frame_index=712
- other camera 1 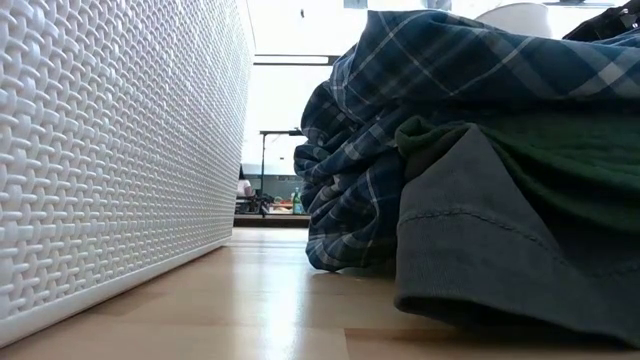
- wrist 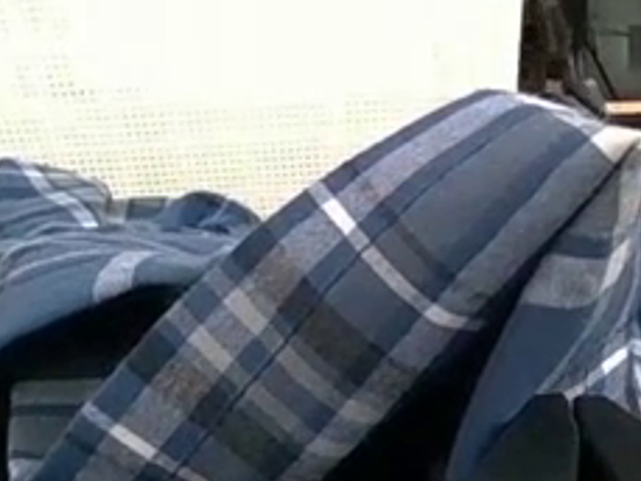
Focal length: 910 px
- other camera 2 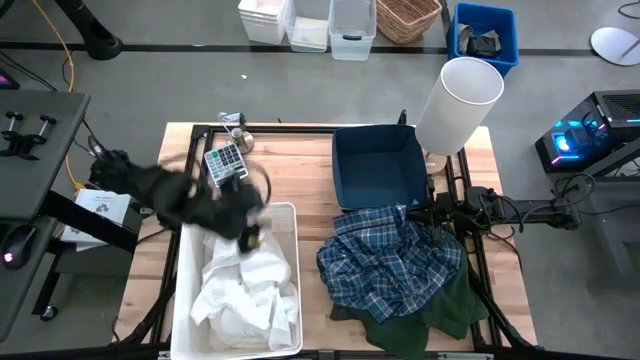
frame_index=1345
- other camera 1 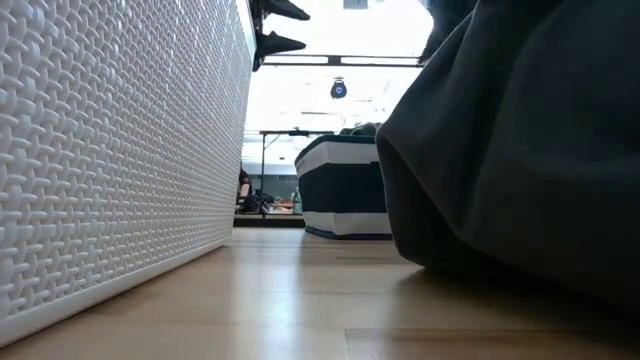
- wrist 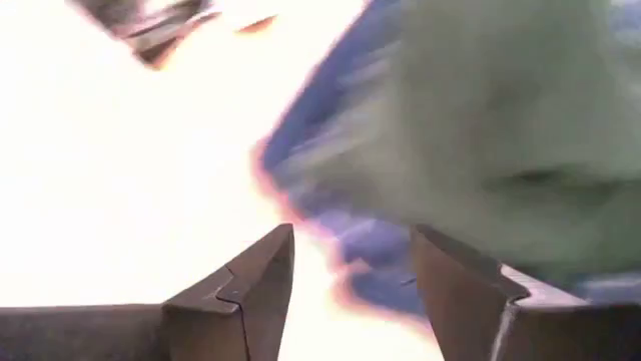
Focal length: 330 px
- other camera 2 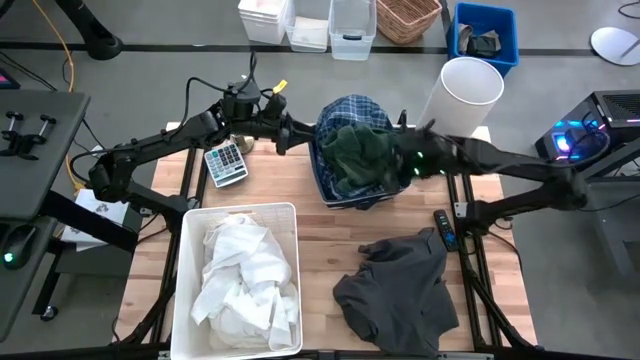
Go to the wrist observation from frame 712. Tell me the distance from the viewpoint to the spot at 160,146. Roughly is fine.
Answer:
43 centimetres
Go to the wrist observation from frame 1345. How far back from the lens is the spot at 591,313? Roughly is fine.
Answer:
4 centimetres
